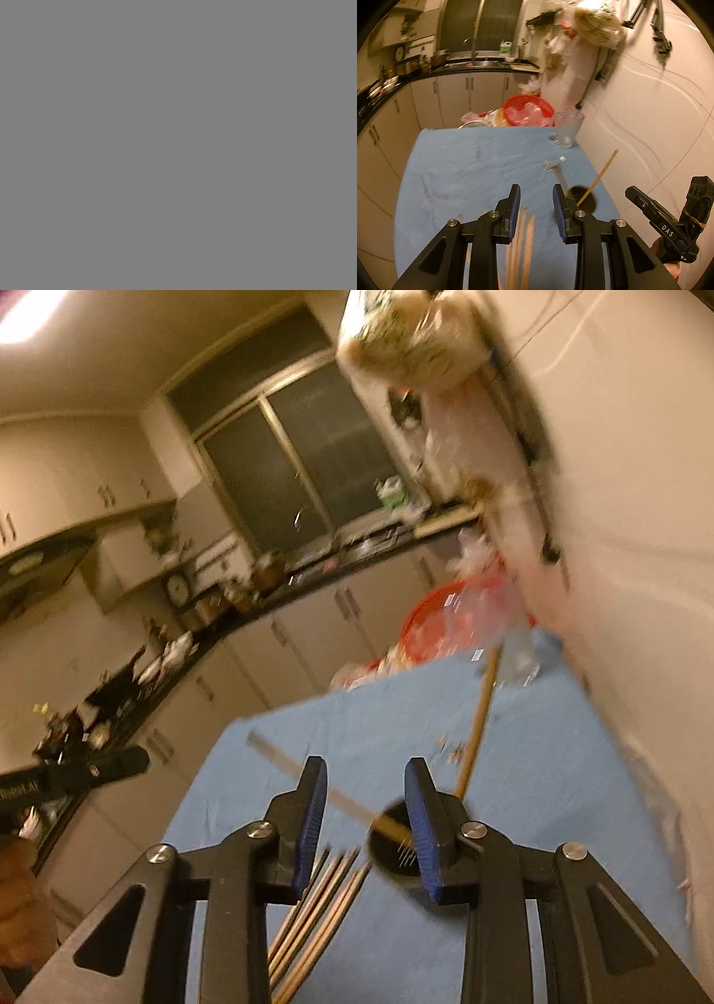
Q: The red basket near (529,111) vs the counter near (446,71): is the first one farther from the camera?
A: no
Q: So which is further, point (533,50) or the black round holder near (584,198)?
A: point (533,50)
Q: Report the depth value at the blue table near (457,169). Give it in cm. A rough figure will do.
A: 37 centimeters
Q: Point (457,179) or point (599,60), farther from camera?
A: point (599,60)
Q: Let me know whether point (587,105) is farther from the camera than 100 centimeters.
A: no
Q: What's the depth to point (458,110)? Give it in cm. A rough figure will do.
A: 132 centimeters
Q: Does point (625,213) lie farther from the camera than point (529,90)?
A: no
